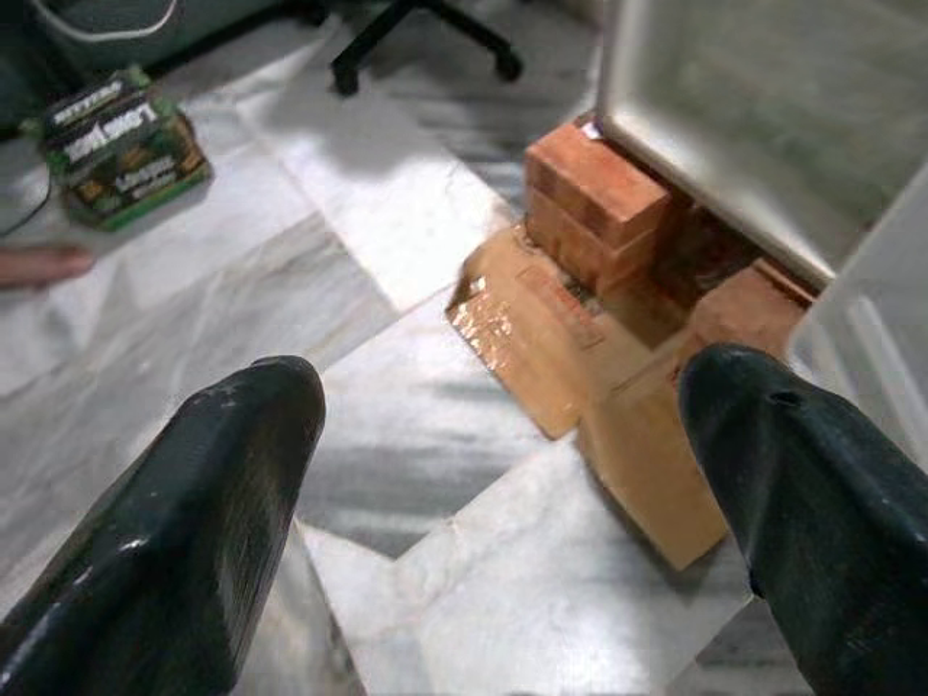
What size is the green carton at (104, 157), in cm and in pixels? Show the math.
Physical size ≈ 24.6 cm
Edge pixels: (55, 182), (185, 117)
Apparent size = √((185 − 55)² + (182 − 117)²) = 145 px
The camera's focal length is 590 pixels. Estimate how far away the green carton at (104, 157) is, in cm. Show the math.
Distance = focal length × physical size ÷ apparent size = 590 × 24.6 ÷ 145 = 100.1 cm
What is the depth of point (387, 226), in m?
1.071
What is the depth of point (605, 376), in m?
0.879
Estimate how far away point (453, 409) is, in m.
0.878
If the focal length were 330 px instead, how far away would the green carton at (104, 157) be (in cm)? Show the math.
Distance = focal length × physical size ÷ apparent size = 330 × 24.6 ÷ 145 = 56.0 cm
